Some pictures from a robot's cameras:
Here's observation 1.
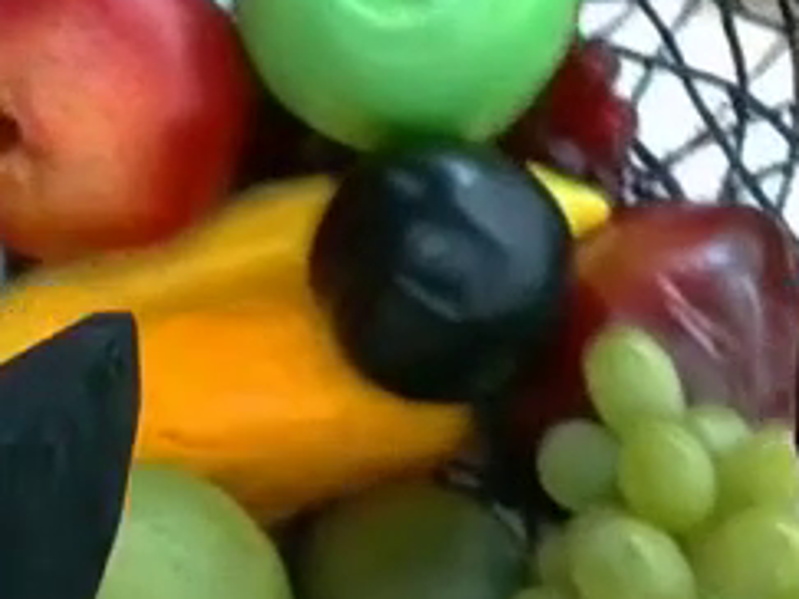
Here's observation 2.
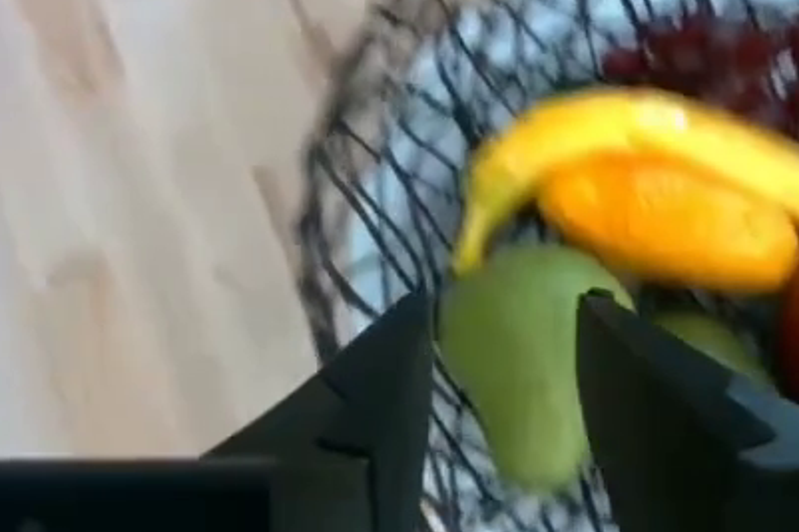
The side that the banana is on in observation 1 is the left.
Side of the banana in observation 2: right.
